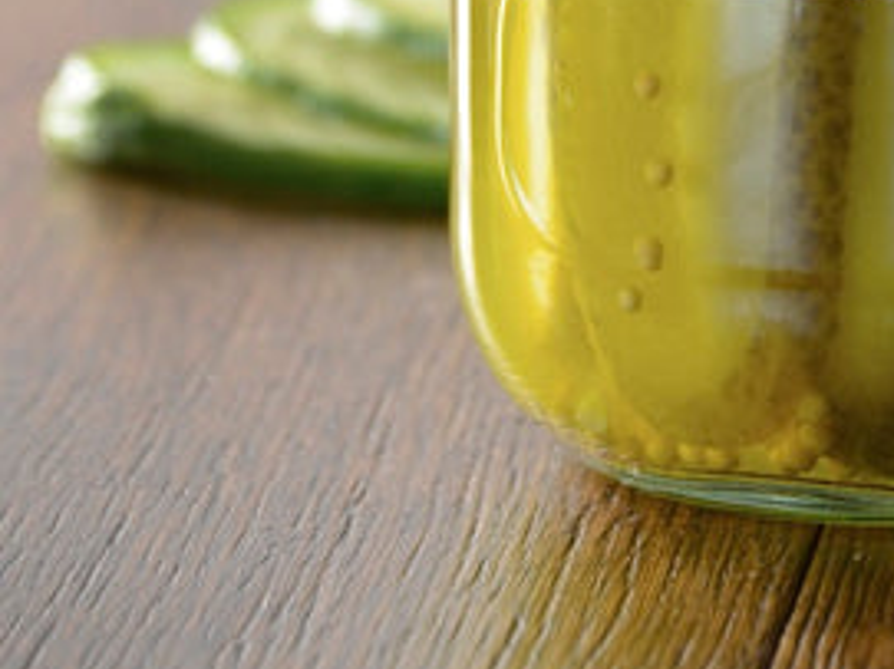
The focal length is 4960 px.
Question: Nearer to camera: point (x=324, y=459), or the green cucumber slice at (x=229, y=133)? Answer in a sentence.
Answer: That's point (x=324, y=459).

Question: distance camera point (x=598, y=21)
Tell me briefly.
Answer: About 47.0 cm from the camera.

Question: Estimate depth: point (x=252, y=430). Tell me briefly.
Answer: About 50.6 cm.

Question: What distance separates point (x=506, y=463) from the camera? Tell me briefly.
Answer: 49.7 cm.

